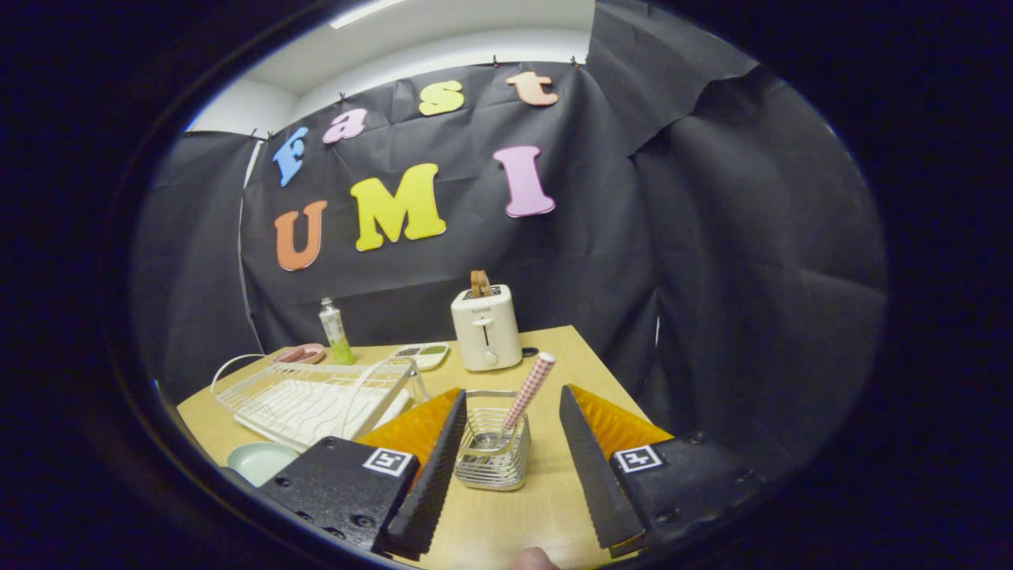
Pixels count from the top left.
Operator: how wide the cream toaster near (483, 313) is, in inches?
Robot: The cream toaster near (483, 313): about 4.7 in.
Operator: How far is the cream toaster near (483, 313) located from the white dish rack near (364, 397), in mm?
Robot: ~297 mm
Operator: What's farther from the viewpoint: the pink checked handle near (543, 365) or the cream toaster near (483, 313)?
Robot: The cream toaster, by depth.
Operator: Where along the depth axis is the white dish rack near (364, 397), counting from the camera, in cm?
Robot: Roughly 36.8 cm from the viewpoint.
